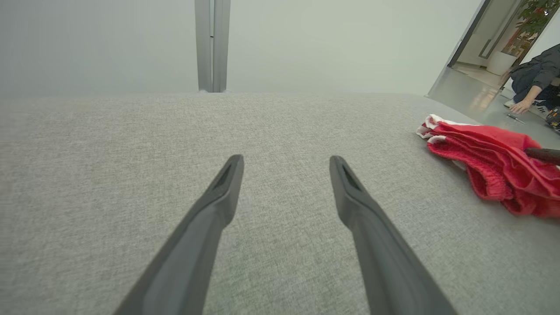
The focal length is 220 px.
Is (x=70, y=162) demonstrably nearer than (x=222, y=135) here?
Yes

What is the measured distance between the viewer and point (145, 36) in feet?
1.525

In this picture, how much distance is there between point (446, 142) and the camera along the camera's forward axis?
25.8cm

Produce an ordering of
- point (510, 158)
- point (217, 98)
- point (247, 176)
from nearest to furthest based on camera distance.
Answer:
point (247, 176), point (510, 158), point (217, 98)

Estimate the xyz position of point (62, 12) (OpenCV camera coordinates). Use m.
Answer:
(-0.417, -0.268, 0.384)

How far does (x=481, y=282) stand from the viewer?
0.143m

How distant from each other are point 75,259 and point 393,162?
10.66 inches

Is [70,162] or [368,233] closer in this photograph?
[368,233]

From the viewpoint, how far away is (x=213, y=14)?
0.496 meters

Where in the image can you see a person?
[533, 82]

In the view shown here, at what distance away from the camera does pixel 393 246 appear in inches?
2.37

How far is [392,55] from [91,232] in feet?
3.108

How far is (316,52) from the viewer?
66.0 centimetres

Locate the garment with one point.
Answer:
(489, 166)

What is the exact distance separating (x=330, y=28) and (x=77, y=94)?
680 millimetres

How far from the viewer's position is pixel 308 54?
25.64 inches

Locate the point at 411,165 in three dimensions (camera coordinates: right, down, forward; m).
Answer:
(0.150, 0.017, 0.238)

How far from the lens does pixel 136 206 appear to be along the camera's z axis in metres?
0.136

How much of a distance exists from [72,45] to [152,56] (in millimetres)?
151
